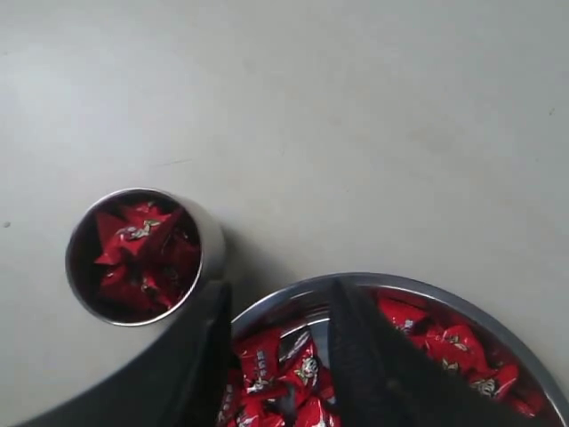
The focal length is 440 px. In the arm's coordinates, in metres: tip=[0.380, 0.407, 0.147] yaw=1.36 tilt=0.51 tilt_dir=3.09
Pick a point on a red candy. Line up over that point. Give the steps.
Red candy: pixel (402, 315)
Going straight down, the gripper lands at: (297, 284)
Gap right in the picture ≈ 0.061 m
Gap up in the picture ≈ -0.018 m
Picture right, in the arm's axes = (cos(yaw), sin(yaw)) = (cos(1.36), sin(1.36)) = (0.209, 0.978)
Picture up, in the arm's axes = (-sin(yaw), cos(yaw)) = (-0.978, 0.209)
Move = gap right · picture right + gap up · picture up = 0.061 · (0.209, 0.978) + (-0.018) · (-0.978, 0.209) = (0.030, 0.056) m
Target = tip + move = (0.380, 0.407) + (0.030, 0.056) = (0.410, 0.463) m
Length of the move = √(0.030² + 0.056²) = 0.064 m
Lined up to begin with (within 0.02 m)? 0.064 ≥ 0.02, so no
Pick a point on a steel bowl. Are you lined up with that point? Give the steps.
Steel bowl: pixel (295, 307)
Going straight down, the gripper lands at: (297, 284)
Gap right in the picture ≈ -0.001 m
Gap up in the picture ≈ -0.015 m
Picture right, in the arm's axes = (cos(yaw), sin(yaw)) = (cos(1.36), sin(1.36)) = (0.209, 0.978)
Picture up, in the arm's axes = (-sin(yaw), cos(yaw)) = (-0.978, 0.209)
Move = gap right · picture right + gap up · picture up = -0.001 · (0.209, 0.978) + (-0.015) · (-0.978, 0.209) = (0.014, -0.004) m
Target = tip + move = (0.380, 0.407) + (0.014, -0.004) = (0.394, 0.403) m
Length of the move = √(0.014² + (-0.004)²) = 0.015 m
Lined up (within 0.02 m)? 0.015 < 0.02, so yes
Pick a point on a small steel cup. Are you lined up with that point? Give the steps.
Small steel cup: pixel (84, 248)
Going straight down, the gripper lands at: (297, 284)
Gap right in the picture ≈ -0.102 m
Gap up in the picture ≈ 0.017 m
Picture right, in the arm's axes = (cos(yaw), sin(yaw)) = (cos(1.36), sin(1.36)) = (0.209, 0.978)
Picture up, in the arm's axes = (-sin(yaw), cos(yaw)) = (-0.978, 0.209)
Move = gap right · picture right + gap up · picture up = -0.102 · (0.209, 0.978) + 0.017 · (-0.978, 0.209) = (-0.038, -0.096) m
Target = tip + move = (0.380, 0.407) + (-0.038, -0.096) = (0.342, 0.311) m
Length of the move = √((-0.038)² + (-0.096)²) = 0.103 m
Lined up (within 0.02 m)? 0.103 ≥ 0.02, so no
